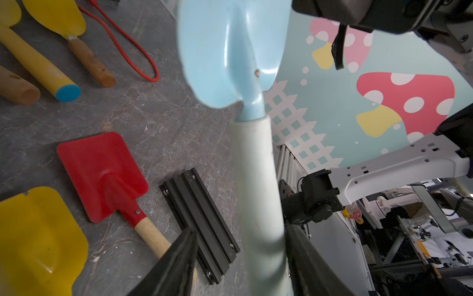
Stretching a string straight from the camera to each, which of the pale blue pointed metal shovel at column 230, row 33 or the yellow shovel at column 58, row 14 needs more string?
the yellow shovel

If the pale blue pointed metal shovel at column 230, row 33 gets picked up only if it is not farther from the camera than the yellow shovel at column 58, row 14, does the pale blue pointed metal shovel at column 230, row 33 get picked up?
yes

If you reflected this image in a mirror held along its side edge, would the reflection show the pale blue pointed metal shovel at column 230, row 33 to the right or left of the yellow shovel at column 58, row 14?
left

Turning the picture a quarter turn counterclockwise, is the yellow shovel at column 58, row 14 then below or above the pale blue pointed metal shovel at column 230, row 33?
below

